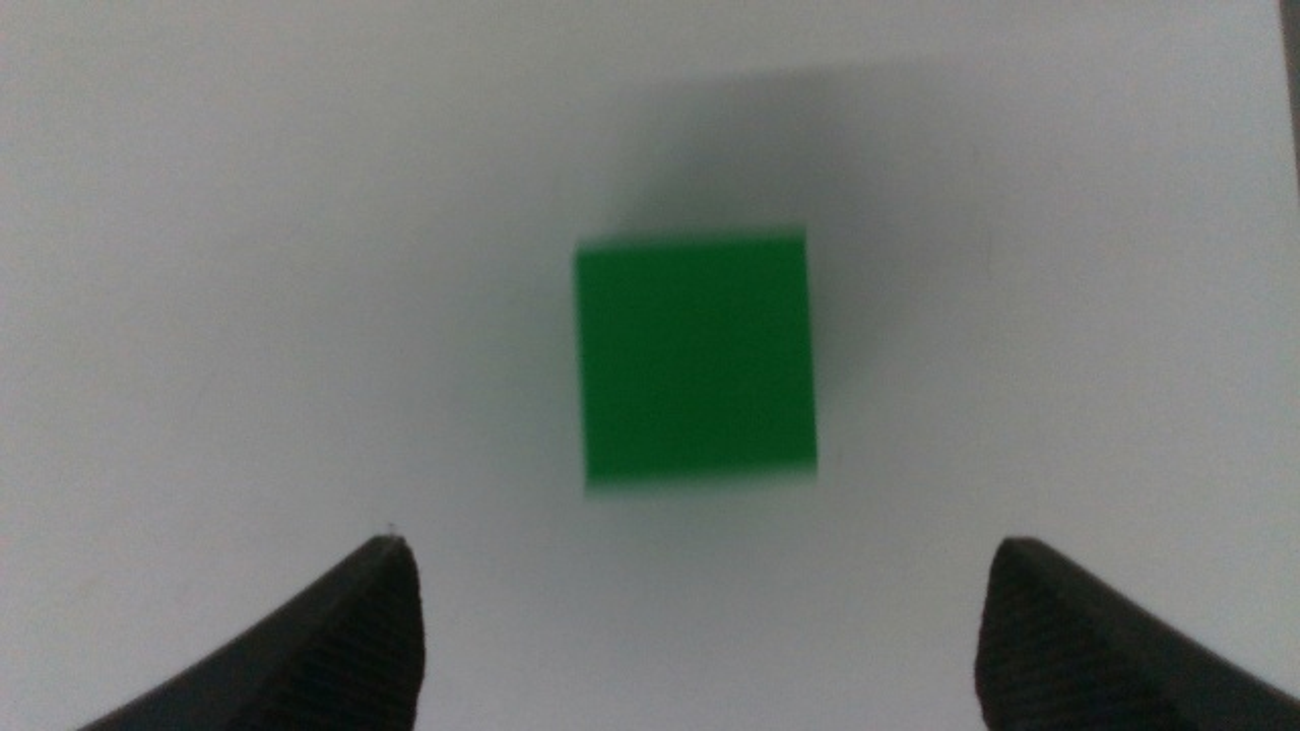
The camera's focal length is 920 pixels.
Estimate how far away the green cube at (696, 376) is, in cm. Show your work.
Real span ≈ 4.8 cm
Edges: (688, 237), (703, 474)
Span in the image = √((703 - 688)² + (474 - 237)²) = 237 px
Depth = focal length · real span / span in the image = 920 · 4.8 / 237 = 18.6 cm
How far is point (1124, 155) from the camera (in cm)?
25.1
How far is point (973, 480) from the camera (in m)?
0.254
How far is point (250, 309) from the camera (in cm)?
24.1
